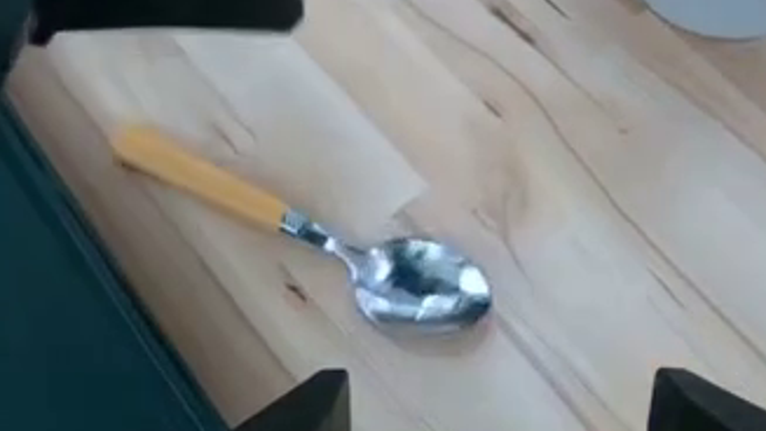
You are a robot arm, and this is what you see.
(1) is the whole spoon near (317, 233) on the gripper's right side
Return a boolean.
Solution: False
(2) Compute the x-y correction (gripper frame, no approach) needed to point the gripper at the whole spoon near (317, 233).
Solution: Move the gripper 0.057 meters left and 0.044 meters down.
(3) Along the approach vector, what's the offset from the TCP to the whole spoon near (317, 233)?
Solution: 0.217 meters along the approach axis.
